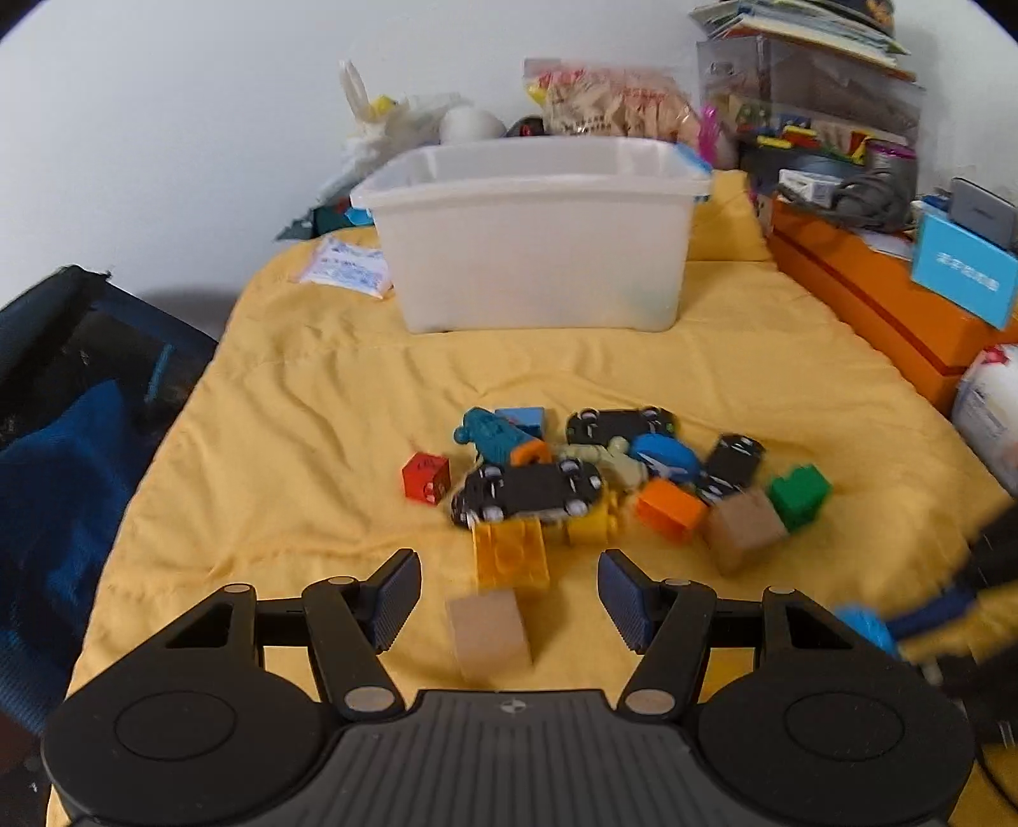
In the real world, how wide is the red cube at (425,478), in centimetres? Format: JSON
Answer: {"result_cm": 2.9}
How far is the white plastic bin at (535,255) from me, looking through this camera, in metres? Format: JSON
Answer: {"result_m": 0.343}
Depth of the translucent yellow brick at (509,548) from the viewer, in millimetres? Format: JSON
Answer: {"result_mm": 211}
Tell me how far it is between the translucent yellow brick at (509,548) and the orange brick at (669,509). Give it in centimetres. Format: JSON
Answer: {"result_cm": 8.3}
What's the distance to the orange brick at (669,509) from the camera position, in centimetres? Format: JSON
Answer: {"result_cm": 22.8}
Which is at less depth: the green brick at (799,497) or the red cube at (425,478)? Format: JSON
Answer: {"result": "green brick"}
